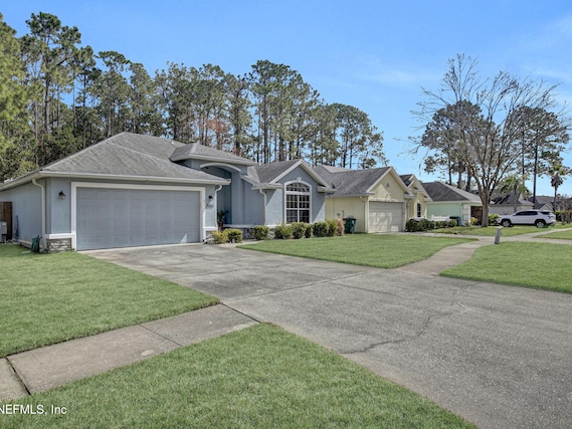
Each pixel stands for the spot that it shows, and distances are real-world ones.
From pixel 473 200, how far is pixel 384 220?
14.8 meters

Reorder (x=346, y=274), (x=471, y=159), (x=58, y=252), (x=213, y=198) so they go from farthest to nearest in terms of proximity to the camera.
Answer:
1. (x=471, y=159)
2. (x=213, y=198)
3. (x=58, y=252)
4. (x=346, y=274)

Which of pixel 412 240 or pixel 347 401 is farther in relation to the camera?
pixel 412 240

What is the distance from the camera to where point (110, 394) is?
296cm

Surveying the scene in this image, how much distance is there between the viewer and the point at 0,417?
265 centimetres

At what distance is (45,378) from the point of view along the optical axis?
3.30 metres

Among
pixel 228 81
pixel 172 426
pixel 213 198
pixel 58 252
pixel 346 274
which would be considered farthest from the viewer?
pixel 228 81

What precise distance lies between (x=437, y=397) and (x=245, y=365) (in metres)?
1.79

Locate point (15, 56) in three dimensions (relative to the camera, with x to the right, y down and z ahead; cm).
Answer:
(-2143, -1251, 2718)

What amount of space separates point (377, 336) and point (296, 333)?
106 centimetres

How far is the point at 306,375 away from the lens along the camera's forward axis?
132 inches

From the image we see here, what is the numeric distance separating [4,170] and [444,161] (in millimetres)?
54647

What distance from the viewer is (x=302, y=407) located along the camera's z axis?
2.81 metres

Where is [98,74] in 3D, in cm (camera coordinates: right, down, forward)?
(-2037, -1514, 3738)

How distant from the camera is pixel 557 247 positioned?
14848mm

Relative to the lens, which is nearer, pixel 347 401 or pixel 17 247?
pixel 347 401

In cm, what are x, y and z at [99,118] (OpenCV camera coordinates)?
(-2106, -1087, 3886)

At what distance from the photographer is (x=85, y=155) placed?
1377 cm

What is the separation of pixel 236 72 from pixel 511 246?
3372 cm

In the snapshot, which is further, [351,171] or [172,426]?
[351,171]

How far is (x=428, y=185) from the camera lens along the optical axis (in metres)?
39.1

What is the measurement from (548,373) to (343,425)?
247 cm

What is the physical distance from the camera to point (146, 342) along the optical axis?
4.19 m
